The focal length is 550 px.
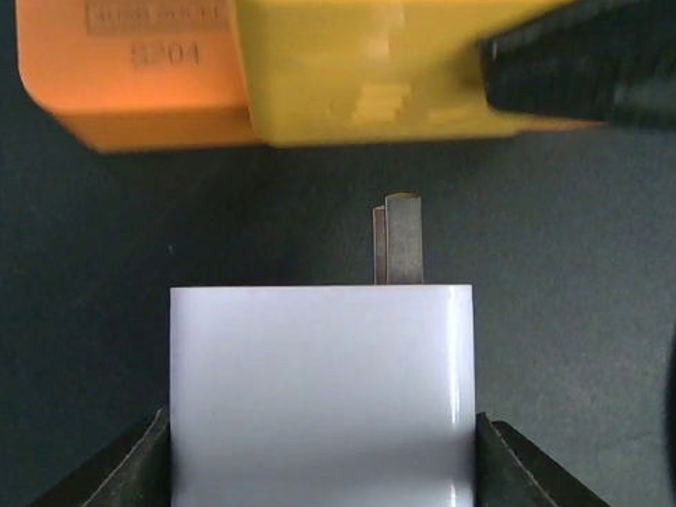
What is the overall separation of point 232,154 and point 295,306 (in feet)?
0.246

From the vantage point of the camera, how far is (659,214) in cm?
15.8

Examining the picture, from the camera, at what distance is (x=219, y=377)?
81 mm

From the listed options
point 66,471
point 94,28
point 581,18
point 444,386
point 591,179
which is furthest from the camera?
point 591,179

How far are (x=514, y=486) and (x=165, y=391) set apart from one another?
0.095 metres

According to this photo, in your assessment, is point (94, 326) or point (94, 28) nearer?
point (94, 28)

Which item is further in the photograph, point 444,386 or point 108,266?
point 108,266

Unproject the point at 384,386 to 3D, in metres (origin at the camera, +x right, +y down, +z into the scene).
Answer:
(0.007, 0.020, 0.081)

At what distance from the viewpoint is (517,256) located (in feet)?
0.500

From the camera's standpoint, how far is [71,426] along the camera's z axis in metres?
0.135

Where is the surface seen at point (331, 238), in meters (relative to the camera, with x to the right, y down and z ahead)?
(-0.002, -0.004, 0.147)

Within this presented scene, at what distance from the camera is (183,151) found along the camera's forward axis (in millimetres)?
144

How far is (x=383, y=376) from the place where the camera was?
82 mm

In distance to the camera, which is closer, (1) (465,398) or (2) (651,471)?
(1) (465,398)

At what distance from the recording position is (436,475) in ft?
0.264

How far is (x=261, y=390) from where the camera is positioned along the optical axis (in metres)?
0.081

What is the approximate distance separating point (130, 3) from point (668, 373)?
0.164m

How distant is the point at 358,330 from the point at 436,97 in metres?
0.039

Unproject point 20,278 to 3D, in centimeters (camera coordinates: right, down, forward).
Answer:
(-8.1, 0.6, 13.6)

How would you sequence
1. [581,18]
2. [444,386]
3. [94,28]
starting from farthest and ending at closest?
[94,28]
[444,386]
[581,18]

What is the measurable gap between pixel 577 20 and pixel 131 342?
4.76 inches

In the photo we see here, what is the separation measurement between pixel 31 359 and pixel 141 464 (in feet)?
0.263

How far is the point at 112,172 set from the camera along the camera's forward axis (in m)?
0.141
